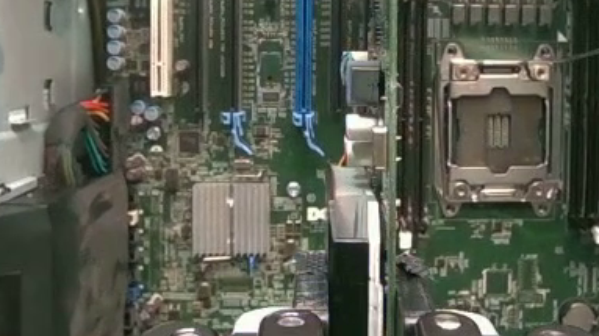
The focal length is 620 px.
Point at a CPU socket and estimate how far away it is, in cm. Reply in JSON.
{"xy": [494, 102], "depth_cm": 36.3}
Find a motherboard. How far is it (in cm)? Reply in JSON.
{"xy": [452, 50], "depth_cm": 36.4}
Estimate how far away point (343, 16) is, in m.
0.360
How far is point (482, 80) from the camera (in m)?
0.360
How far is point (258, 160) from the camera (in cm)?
36.2
